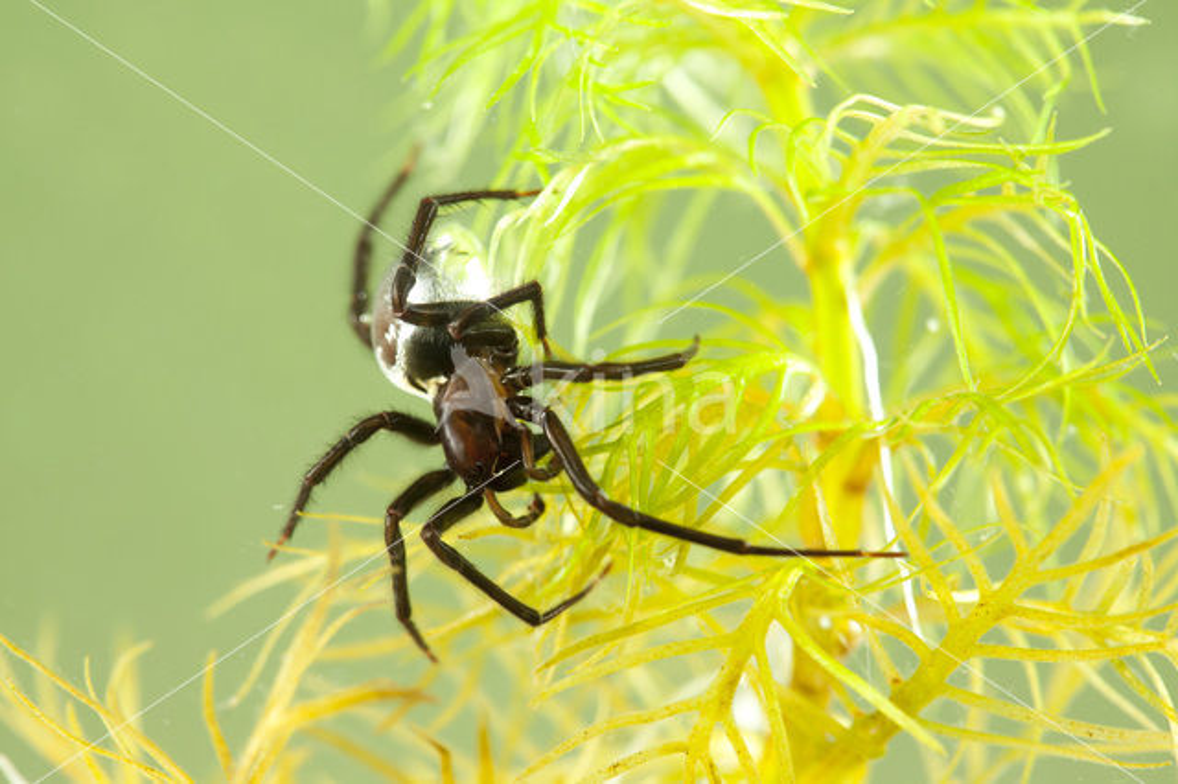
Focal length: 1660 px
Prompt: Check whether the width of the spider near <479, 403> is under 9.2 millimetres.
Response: No

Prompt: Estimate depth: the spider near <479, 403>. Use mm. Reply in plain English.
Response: Looks like 70 millimetres.

